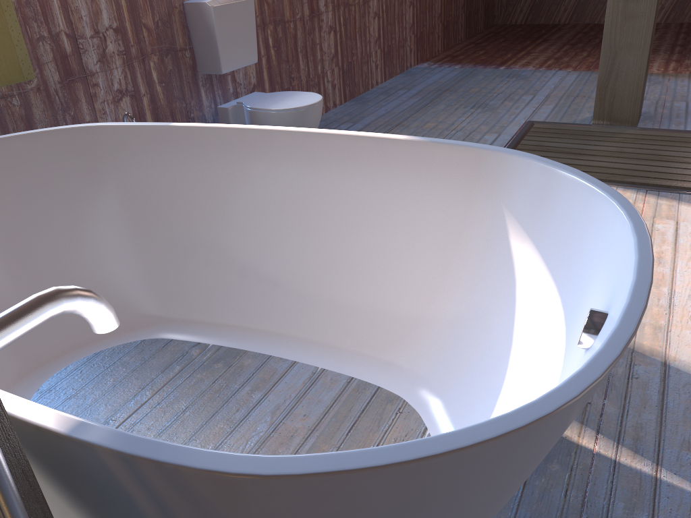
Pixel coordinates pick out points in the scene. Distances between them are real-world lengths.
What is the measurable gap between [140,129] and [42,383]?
0.84 metres

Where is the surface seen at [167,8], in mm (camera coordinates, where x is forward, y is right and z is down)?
(2942, -874, -1232)

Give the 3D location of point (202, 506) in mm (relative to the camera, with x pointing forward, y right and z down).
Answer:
(696, -166, 288)

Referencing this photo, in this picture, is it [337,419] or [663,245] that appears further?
[663,245]

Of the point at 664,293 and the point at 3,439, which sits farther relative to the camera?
the point at 664,293

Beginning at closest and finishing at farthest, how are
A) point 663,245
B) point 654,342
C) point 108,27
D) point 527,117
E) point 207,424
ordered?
point 207,424 → point 654,342 → point 663,245 → point 108,27 → point 527,117

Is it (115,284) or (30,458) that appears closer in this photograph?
(30,458)

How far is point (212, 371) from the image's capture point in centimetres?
183

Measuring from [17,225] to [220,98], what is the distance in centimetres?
171

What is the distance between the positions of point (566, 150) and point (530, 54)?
297cm

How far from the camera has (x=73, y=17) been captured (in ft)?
8.23

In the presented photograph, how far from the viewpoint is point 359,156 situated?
5.47ft

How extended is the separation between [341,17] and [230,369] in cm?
334

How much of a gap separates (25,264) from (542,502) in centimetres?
168

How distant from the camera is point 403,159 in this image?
161 centimetres

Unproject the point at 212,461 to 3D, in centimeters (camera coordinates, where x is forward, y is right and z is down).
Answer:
(64, -14, 22)

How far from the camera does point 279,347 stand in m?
1.89

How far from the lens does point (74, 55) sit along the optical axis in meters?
2.54

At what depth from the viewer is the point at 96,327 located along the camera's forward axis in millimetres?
800

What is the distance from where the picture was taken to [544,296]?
4.36ft

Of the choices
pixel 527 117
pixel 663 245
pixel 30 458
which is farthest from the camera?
pixel 527 117

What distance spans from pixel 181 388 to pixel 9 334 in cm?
113

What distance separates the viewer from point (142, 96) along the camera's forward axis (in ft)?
9.51
